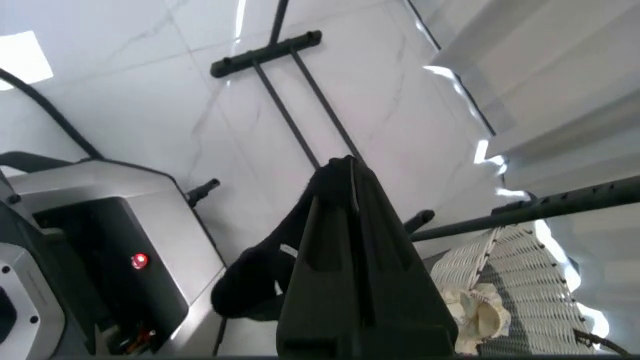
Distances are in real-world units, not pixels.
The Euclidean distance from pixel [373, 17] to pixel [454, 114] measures 19.2 inches.
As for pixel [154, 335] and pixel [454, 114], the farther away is pixel [454, 114].
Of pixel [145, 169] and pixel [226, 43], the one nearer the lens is pixel [145, 169].
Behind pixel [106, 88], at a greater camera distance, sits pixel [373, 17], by 14.9 inches.
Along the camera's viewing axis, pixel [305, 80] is 42.8 inches out.
